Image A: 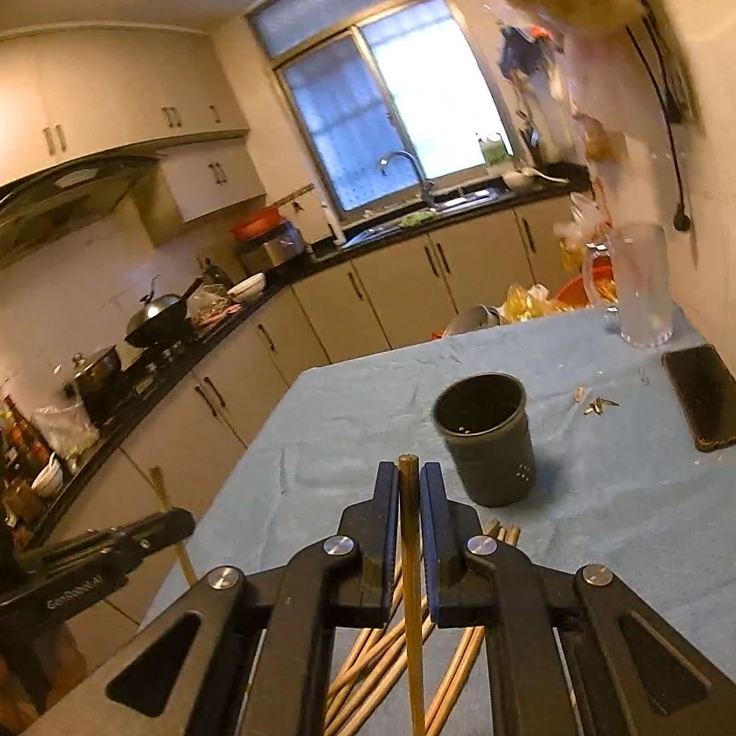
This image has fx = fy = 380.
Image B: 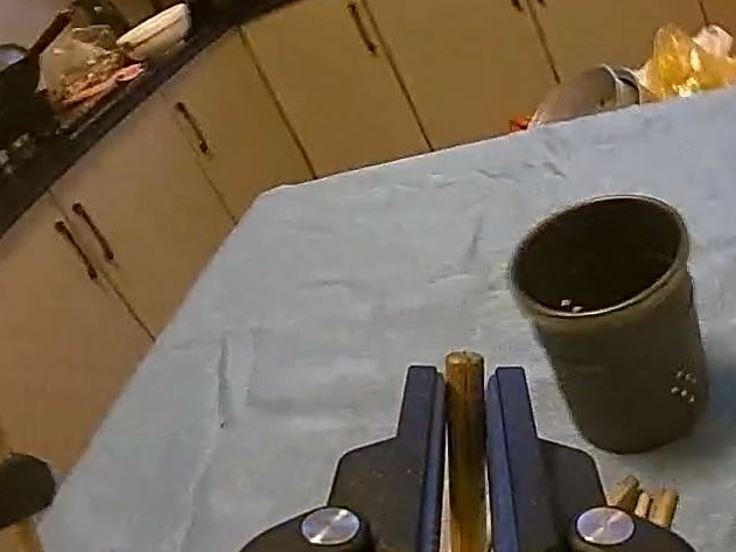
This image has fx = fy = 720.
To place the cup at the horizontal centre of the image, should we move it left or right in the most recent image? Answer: left
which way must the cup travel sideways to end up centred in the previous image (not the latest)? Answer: left
